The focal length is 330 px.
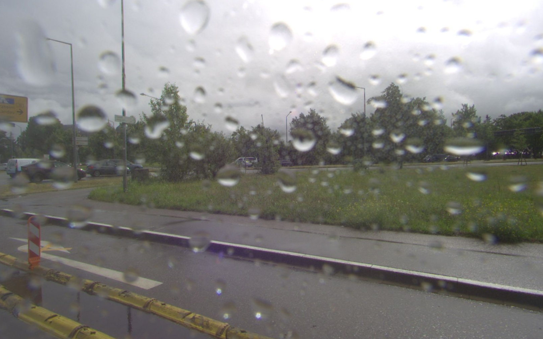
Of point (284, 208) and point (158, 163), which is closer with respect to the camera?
point (284, 208)

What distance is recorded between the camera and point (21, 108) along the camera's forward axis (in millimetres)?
13916

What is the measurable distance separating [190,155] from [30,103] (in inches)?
339

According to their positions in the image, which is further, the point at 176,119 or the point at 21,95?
the point at 176,119

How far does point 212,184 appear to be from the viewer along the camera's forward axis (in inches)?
621

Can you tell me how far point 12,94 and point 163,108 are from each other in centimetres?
808

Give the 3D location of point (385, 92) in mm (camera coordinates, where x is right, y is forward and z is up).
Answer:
(14393, 42151, 9421)

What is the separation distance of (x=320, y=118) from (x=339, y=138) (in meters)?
18.7

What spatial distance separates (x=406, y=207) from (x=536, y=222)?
3.01m

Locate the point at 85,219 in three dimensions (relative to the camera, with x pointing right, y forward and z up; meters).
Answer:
(-4.76, 8.19, -1.24)

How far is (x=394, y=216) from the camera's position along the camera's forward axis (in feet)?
23.0

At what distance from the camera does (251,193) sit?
1168 cm

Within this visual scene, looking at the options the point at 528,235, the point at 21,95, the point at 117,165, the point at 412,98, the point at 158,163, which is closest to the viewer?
the point at 528,235

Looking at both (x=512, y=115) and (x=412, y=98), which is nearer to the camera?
(x=412, y=98)

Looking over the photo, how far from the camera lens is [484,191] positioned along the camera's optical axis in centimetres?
1319

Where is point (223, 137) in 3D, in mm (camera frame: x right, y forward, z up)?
(-3150, 21504, 2020)

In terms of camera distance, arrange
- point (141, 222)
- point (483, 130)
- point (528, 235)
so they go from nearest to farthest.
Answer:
point (528, 235) → point (141, 222) → point (483, 130)

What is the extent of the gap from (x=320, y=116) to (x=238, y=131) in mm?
16413

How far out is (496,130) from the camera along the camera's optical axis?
271ft

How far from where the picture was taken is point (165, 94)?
20958mm

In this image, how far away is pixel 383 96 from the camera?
41142 millimetres

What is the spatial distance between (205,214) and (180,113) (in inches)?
511

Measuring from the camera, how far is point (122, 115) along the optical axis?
1283cm
